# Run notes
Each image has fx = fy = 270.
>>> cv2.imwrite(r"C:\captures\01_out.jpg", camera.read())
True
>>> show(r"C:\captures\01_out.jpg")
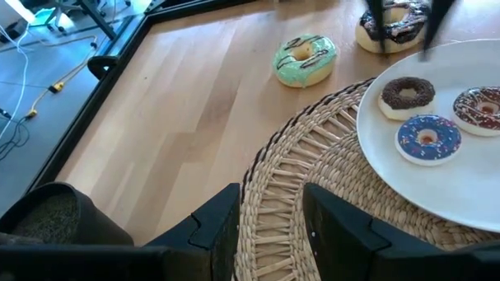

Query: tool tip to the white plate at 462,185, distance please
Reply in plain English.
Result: The white plate at 462,185 is located 207 mm from the end effector's fingertips.
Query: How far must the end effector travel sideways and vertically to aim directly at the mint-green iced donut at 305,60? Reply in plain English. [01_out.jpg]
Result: To aim the arm at the mint-green iced donut at 305,60, jog it 71 mm to the right and 48 mm up.
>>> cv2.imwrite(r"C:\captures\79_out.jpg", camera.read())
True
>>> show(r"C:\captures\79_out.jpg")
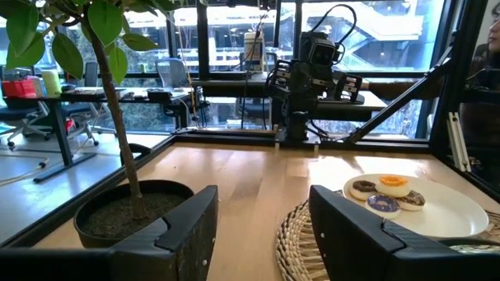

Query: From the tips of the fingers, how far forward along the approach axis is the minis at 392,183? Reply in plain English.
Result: For the fingertips to be even with the minis at 392,183, the arm must advance 289 mm.
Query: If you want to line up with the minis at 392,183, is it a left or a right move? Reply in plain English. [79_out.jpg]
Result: Relative to the gripper, the minis at 392,183 is on the right.
